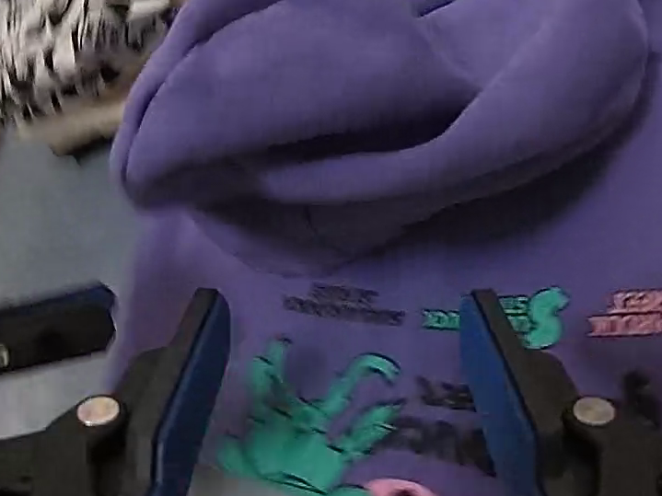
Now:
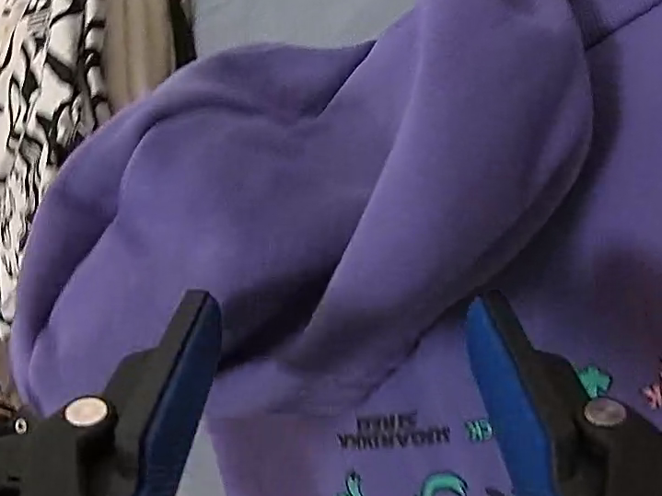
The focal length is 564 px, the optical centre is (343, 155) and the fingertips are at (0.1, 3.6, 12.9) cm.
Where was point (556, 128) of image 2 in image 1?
[617, 97]
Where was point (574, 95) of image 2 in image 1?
[632, 83]
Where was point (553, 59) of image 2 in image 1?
[635, 52]
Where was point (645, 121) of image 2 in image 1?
out of view
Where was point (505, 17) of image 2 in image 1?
[621, 8]
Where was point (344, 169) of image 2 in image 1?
[464, 64]
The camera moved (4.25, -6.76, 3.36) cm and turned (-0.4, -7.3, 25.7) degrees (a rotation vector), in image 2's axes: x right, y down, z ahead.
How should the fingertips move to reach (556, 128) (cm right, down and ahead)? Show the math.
Match in image 1: (617, 97)
Lens distortion: too large to triangulate
Depth by eye ~ 16.0 cm
Right of the camera ~ 6.4 cm
Down from the camera ~ -0.8 cm
From the fingertips = (right, down, depth) - fingertips = (6.4, -0.8, 16.0) - (0.1, 3.6, 12.9) = (6.3, -4.4, 3.1) cm
If I closed now, would that point be between the fingertips? no
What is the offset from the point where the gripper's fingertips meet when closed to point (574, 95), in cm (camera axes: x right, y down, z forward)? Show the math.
Match in image 1: (632, 83)
Lens distortion: too large to triangulate
Depth by eye ~ 16.0 cm
Right of the camera ~ 7.0 cm
Down from the camera ~ -1.8 cm
From the fingertips = (right, down, depth) - fingertips = (7.0, -1.8, 16.0) - (0.1, 3.6, 12.9) = (6.9, -5.4, 3.1) cm
If I closed now, would that point be between the fingertips? no
